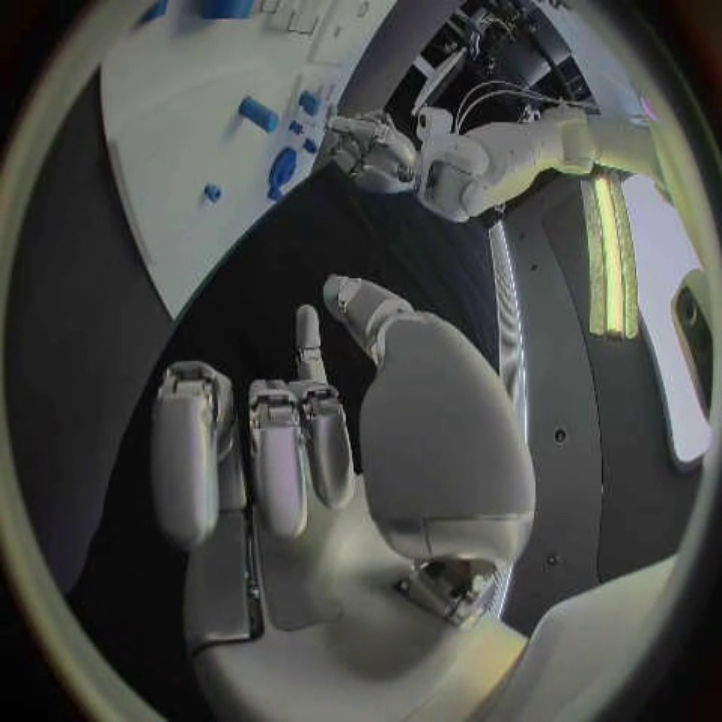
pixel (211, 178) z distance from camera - 14.4 cm
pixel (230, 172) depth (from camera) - 16.9 cm
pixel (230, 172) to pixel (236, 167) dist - 1.0 cm
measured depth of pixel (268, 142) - 19.8 cm
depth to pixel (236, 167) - 17.4 cm
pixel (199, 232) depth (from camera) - 18.0 cm
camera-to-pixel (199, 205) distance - 15.2 cm
